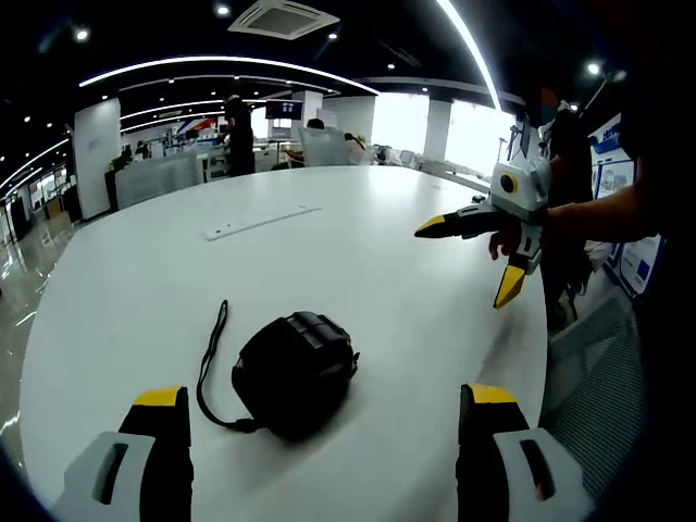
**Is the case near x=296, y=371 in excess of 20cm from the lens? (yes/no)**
No

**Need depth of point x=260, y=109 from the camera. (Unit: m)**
5.000

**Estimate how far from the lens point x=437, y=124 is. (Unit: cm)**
429.9

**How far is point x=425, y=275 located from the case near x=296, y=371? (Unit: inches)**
11.5

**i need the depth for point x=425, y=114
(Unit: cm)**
438.6

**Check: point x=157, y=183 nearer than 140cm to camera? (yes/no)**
Yes

